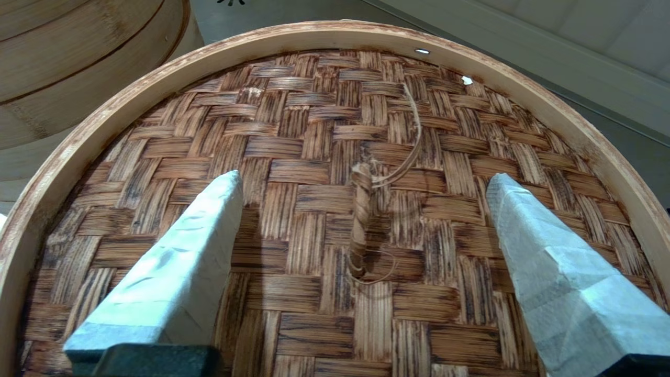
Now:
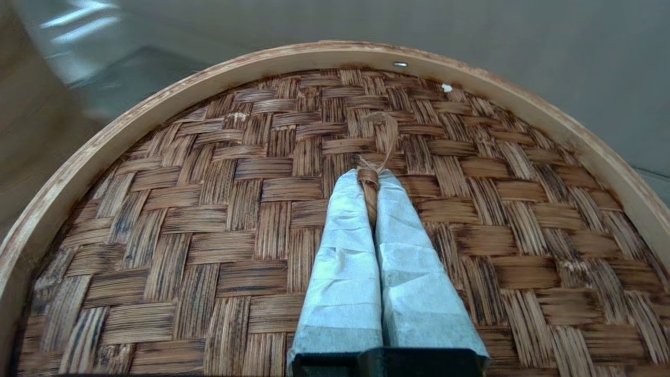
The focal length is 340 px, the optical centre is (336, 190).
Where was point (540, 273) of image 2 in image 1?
out of view
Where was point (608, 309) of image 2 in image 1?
out of view
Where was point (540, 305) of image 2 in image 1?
out of view
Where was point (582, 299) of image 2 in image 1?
out of view
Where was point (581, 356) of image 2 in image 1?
out of view
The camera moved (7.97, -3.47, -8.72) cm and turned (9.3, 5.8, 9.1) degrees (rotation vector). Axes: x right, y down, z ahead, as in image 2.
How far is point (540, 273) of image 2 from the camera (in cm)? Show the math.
In image 1: out of view, so can't triangulate
Depth by eye ≈ 14.4 cm
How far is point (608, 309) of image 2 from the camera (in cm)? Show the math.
In image 1: out of view, so can't triangulate
Depth by eye ≈ 13.6 cm
